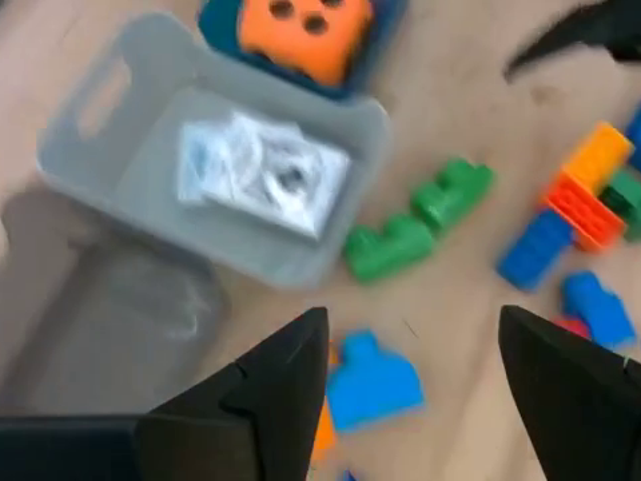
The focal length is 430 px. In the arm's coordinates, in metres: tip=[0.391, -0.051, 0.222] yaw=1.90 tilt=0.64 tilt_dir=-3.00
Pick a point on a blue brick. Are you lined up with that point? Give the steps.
Blue brick: pixel (374, 381)
Where the gripper would land, going straight down: (345, 352)
Gap right in the image ≈ 0.020 m
Gap up in the image ≈ -0.019 m
Image right, in the arm's axes = (cos(yaw), sin(yaw)) = (cos(1.90), sin(1.90)) = (-0.323, 0.946)
Image up, in the arm's axes = (-sin(yaw), cos(yaw)) = (-0.946, -0.323)
Move = gap right * image right + gap up * image up = 0.020 * (-0.323, 0.946) + (-0.019) * (-0.946, -0.323) = (0.012, 0.025) m
Goal = tip + move = (0.391, -0.051) + (0.012, 0.025) = (0.403, -0.026) m
Distance to move = sqrt(0.012^2 + 0.025^2) = 0.028 m
Lined up (within 0.02 m)? 0.028 >= 0.02, so no
